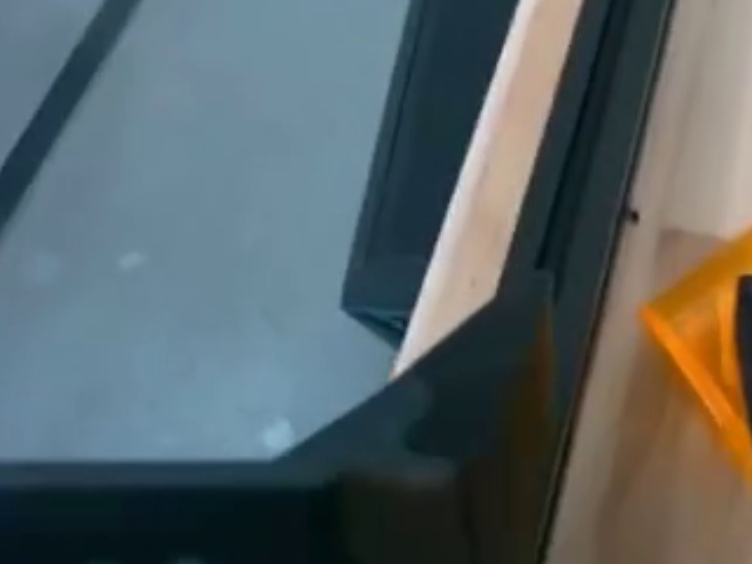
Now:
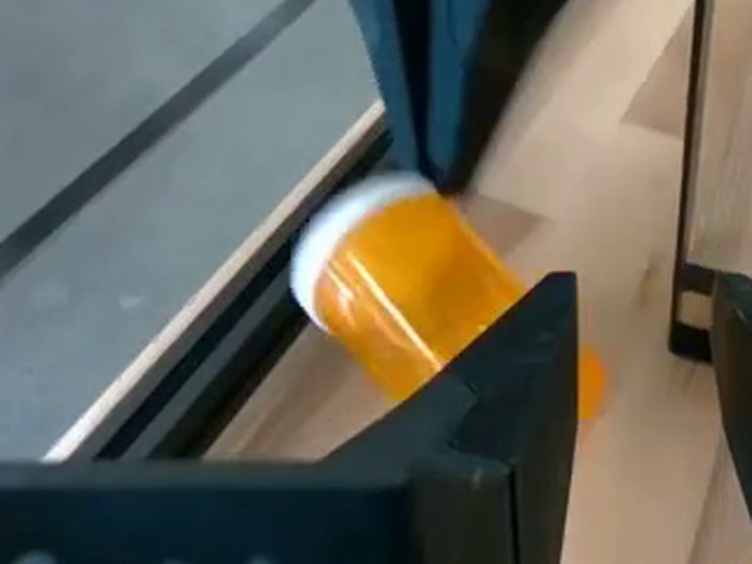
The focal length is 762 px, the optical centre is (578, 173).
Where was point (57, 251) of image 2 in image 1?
[31, 222]
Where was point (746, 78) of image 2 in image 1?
out of view
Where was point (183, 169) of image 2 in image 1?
[136, 101]
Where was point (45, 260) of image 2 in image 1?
[23, 235]
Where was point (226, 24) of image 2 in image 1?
out of view
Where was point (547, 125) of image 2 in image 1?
out of view
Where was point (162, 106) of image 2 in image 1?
[87, 34]
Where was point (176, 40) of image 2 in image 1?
out of view
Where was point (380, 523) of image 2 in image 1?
on the gripper
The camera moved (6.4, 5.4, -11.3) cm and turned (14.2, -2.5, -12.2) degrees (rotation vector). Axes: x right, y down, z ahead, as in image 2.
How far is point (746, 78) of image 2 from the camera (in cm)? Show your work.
Match in image 1: out of view, so can't triangulate
Estimated depth ≈ 24.4 cm
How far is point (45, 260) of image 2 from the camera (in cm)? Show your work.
Match in image 1: (23, 235)
Lens distortion: too large to triangulate
Estimated depth ≈ 126.4 cm
